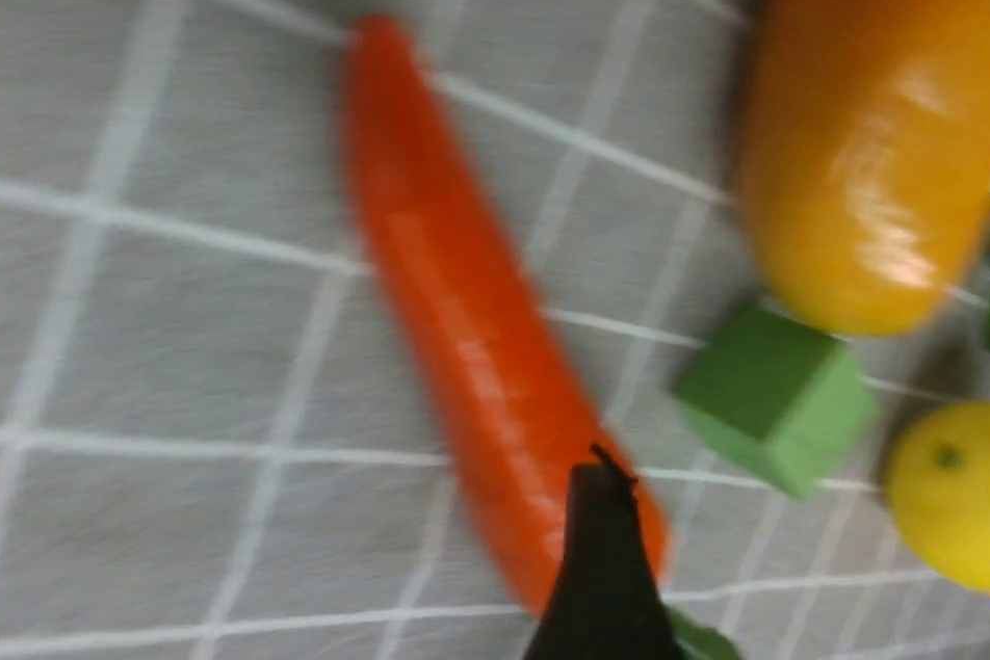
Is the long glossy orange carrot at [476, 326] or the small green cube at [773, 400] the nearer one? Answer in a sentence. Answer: Pretty sure it's the long glossy orange carrot.
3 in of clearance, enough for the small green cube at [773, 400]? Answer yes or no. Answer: Yes.
